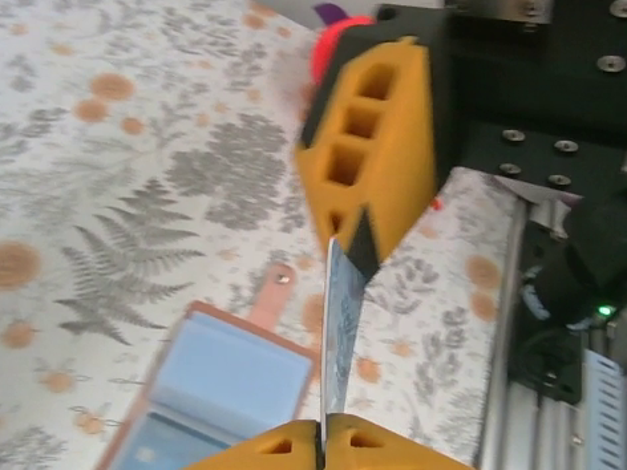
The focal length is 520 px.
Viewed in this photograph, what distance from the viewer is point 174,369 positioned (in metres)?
0.350

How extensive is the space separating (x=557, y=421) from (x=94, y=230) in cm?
40.9

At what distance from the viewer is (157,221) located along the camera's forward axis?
43.1 cm

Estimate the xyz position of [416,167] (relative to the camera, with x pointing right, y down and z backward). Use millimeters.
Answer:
(29, -19, -151)

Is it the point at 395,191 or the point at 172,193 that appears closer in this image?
the point at 395,191

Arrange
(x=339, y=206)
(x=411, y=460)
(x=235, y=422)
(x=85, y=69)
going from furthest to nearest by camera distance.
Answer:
(x=85, y=69), (x=235, y=422), (x=339, y=206), (x=411, y=460)

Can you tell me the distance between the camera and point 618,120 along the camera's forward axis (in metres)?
0.145

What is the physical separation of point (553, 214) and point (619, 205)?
206mm

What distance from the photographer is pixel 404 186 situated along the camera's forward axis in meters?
0.145

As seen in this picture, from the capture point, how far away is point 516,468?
0.396m

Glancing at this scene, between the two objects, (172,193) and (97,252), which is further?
(172,193)

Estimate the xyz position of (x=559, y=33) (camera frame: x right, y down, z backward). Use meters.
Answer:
(0.063, -0.052, -0.135)

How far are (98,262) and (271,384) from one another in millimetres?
160

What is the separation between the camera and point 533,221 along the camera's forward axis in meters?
0.576

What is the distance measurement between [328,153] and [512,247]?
459 millimetres

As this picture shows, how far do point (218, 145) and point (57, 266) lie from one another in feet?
0.628

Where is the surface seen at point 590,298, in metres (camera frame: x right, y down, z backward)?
(0.231, 0.053, -0.434)

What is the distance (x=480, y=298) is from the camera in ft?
1.603

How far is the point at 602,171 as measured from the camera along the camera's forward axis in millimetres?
157

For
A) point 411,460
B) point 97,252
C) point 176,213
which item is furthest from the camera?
point 176,213

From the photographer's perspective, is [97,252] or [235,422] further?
[97,252]

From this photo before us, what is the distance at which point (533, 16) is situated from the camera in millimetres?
141

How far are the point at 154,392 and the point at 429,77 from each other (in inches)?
11.10
